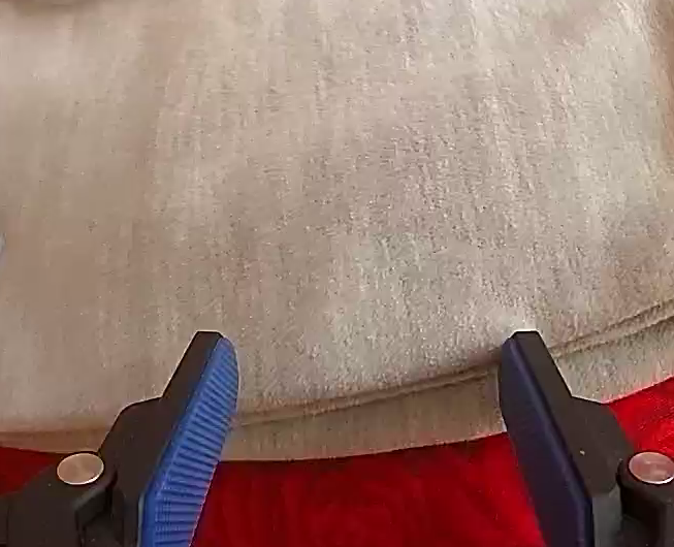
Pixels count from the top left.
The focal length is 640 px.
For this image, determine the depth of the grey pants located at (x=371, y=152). 0.149 m.
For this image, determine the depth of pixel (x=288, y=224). 0.148 m.
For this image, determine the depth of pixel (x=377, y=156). 0.148 m.
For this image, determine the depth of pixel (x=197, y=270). 0.153 m.
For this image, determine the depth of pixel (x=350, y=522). 0.144 m.
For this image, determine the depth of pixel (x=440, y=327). 0.130 m.
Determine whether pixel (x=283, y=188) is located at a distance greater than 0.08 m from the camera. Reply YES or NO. YES.
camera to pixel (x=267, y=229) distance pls 0.150 m.
